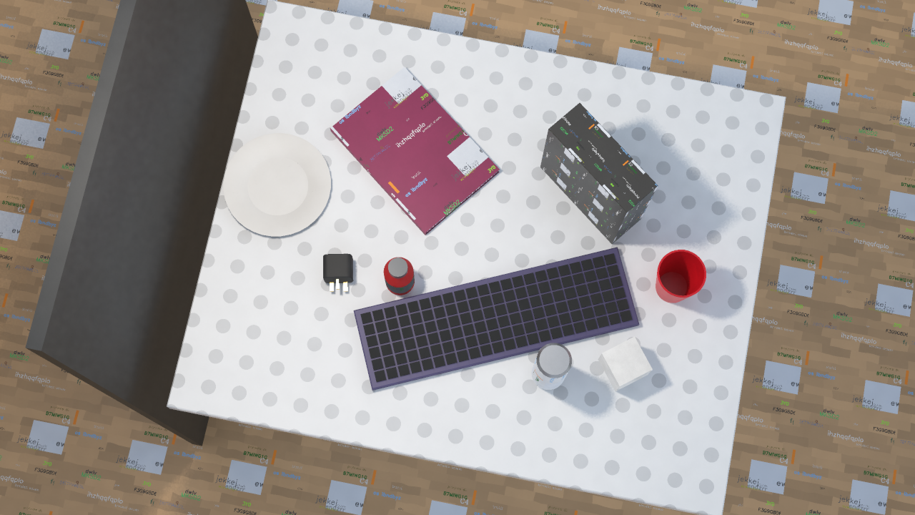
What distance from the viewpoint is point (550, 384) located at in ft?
7.020

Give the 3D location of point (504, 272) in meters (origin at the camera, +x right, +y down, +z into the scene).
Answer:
(0.075, 0.025, 2.245)

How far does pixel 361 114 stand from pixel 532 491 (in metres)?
0.897

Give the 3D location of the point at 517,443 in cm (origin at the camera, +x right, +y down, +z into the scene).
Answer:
(9.4, 28.9, 218.2)

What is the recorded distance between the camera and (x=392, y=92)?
2.299 metres

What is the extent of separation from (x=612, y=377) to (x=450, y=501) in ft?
2.338

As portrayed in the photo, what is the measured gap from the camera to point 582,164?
6.838 feet

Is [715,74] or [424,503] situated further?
[715,74]

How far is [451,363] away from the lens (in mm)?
2194

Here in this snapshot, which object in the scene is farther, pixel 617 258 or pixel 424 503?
pixel 424 503

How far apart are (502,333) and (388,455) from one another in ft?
2.200

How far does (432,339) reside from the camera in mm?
2202

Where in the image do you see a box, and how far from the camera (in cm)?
[596,173], 208.1 cm

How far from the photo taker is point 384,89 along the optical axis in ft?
7.546

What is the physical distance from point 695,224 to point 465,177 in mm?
380

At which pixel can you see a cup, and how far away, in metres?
[680,275], 2.242 metres

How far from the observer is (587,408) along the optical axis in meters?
2.196

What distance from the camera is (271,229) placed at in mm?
2247

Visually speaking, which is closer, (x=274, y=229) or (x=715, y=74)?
(x=274, y=229)
